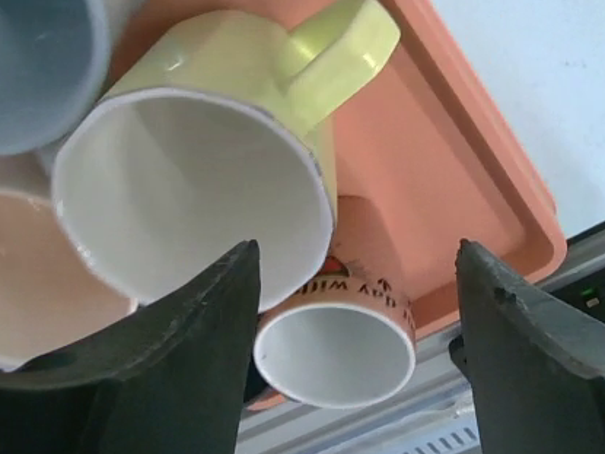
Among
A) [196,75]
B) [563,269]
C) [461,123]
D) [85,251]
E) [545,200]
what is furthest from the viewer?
[563,269]

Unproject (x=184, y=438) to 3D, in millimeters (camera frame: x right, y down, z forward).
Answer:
(-18, 32, 92)

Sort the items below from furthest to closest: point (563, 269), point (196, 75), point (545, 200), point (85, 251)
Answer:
point (563, 269) > point (545, 200) > point (85, 251) > point (196, 75)

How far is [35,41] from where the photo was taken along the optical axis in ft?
0.709

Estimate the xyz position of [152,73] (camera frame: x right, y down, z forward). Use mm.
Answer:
(-42, -43, 163)

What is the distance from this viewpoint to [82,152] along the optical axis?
0.170 meters

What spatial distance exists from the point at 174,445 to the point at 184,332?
0.053 ft

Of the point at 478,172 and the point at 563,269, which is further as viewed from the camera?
the point at 563,269

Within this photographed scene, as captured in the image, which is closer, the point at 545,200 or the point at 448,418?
the point at 545,200

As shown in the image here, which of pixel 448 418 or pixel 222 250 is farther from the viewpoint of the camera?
pixel 448 418

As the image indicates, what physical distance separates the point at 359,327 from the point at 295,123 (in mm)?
118

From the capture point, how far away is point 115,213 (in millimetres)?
186

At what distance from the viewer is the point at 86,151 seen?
0.171 metres

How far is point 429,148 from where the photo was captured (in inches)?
11.13

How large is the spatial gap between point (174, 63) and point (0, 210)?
0.146 meters

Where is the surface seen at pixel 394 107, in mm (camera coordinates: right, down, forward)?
(45, -58, 271)

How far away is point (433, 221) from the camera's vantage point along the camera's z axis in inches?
12.14

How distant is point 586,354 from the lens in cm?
7.4

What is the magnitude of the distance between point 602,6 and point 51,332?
0.954 feet

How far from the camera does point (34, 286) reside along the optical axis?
0.886 feet

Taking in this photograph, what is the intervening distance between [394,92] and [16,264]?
0.190m

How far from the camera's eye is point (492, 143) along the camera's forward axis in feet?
0.841

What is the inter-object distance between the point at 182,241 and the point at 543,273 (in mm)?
201
